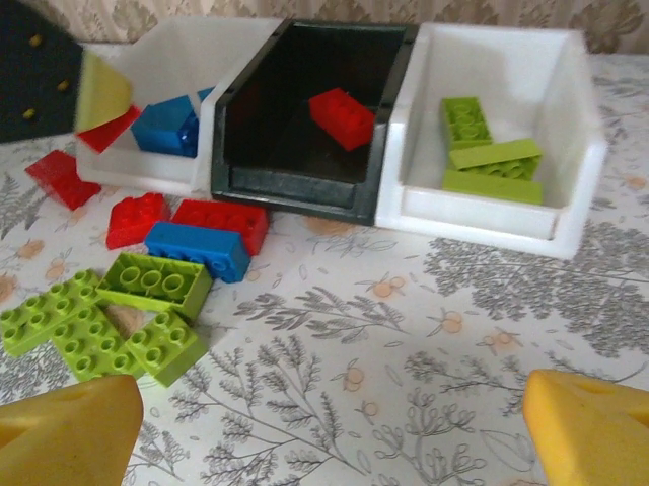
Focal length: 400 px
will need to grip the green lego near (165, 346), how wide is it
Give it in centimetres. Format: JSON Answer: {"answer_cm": 3.1}
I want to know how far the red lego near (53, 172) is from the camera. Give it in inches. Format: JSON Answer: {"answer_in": 12.5}
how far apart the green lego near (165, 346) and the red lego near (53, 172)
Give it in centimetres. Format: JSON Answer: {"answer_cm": 19.7}
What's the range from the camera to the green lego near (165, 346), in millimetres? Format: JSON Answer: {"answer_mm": 225}
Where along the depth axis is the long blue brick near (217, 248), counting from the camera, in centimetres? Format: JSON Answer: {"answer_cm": 25.2}
